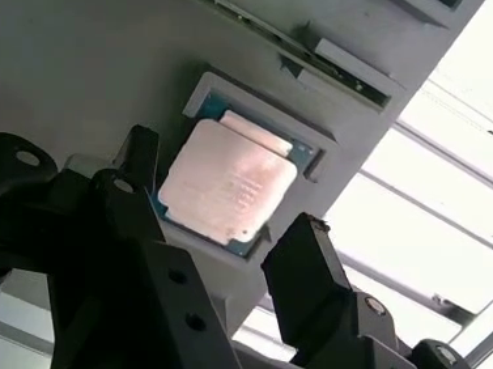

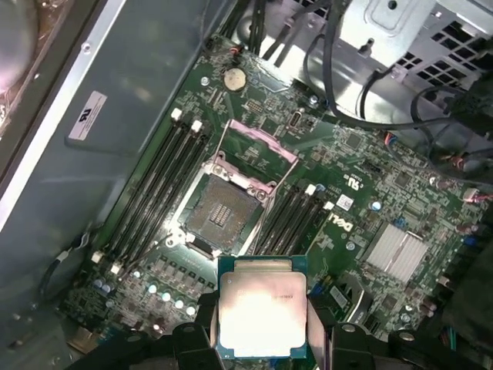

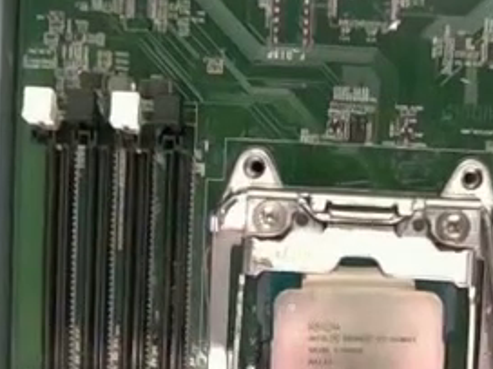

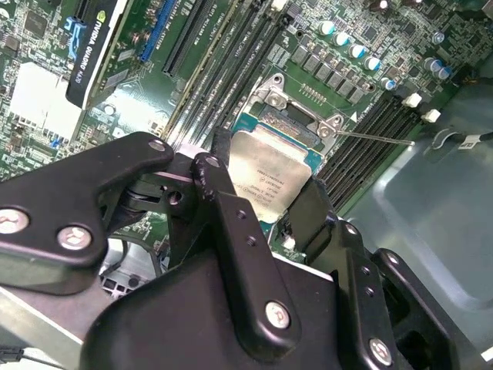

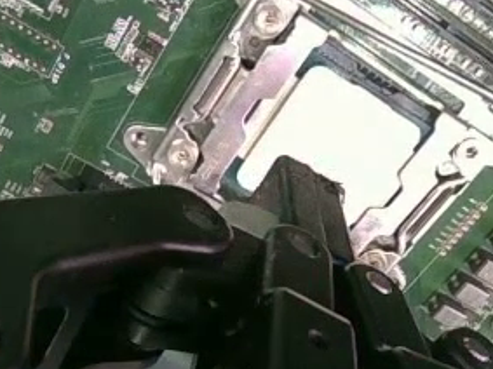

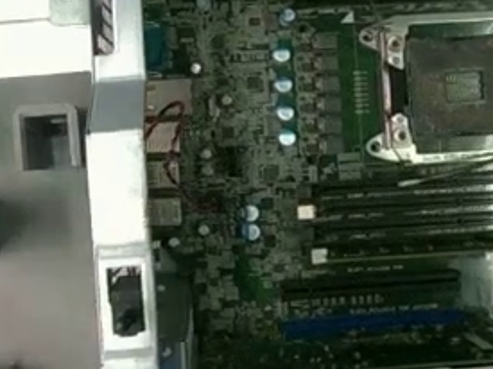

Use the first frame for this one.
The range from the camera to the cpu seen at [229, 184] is 196mm.
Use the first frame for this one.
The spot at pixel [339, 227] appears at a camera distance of 233mm.
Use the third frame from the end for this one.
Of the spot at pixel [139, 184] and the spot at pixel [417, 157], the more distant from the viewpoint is the spot at pixel [417, 157].
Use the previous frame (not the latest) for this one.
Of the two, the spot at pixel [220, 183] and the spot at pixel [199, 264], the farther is the spot at pixel [220, 183].
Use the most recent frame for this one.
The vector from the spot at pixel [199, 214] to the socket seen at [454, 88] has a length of 143mm.
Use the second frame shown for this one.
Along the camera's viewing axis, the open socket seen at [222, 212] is 286mm out.
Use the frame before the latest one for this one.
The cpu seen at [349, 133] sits 198mm from the camera.
